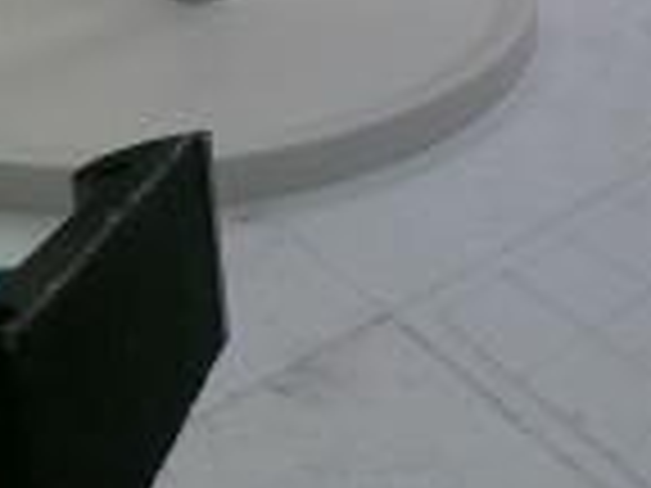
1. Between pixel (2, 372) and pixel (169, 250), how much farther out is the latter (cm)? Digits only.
2.7
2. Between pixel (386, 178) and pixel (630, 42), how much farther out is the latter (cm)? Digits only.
5.1
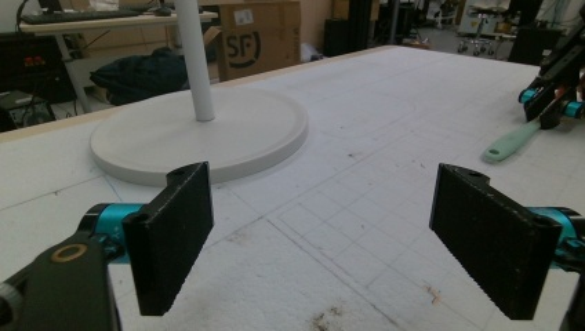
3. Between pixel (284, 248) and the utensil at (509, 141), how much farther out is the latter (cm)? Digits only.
9.6
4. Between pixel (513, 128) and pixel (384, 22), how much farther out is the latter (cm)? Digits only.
301.3
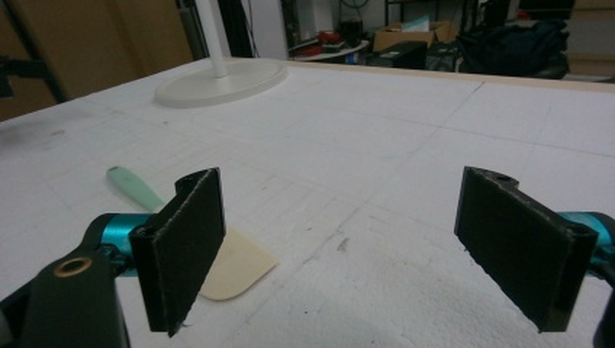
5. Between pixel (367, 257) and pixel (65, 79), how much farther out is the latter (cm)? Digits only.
145.4
